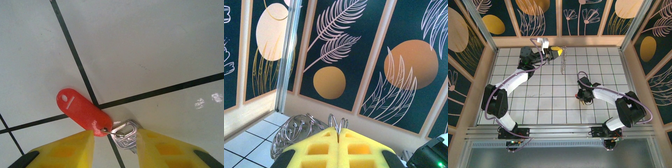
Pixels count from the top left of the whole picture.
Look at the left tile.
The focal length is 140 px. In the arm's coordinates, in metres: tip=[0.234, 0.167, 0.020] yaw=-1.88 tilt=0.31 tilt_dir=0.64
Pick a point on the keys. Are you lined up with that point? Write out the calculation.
Keys: at (126, 133)
Going straight down, the gripper lands at: (118, 128)
Error right in the image ≈ 0.006 m
Error up in the image ≈ -0.003 m
Image right, in the arm's axes = (cos(yaw), sin(yaw)) = (cos(-1.88), sin(-1.88)) = (-0.304, -0.953)
Image up, in the arm's axes = (-sin(yaw), cos(yaw)) = (0.953, -0.304)
Move = error right * image right + error up * image up = 0.006 * (-0.304, -0.953) + (-0.003) * (0.953, -0.304) = (-0.005, -0.005) m
New position = tip + move = (0.234, 0.167) + (-0.005, -0.005) = (0.229, 0.162) m
Length of the move = sqrt((-0.005)^2 + (-0.005)^2) = 0.007 m
Lined up (within 0.02 m)? 0.007 < 0.02, so yes
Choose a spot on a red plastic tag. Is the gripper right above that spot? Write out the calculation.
Red plastic tag: at (82, 113)
Going straight down, the gripper lands at: (118, 128)
Error right in the image ≈ -0.026 m
Error up in the image ≈ 0.010 m
Image right, in the arm's axes = (cos(yaw), sin(yaw)) = (cos(-1.88), sin(-1.88)) = (-0.304, -0.953)
Image up, in the arm's axes = (-sin(yaw), cos(yaw)) = (0.953, -0.304)
Move = error right * image right + error up * image up = -0.026 * (-0.304, -0.953) + 0.010 * (0.953, -0.304) = (0.017, 0.022) m
New position = tip + move = (0.234, 0.167) + (0.017, 0.022) = (0.251, 0.189) m
Length of the move = sqrt(0.017^2 + 0.022^2) = 0.028 m
Lined up (within 0.02 m)? 0.028 >= 0.02, so no
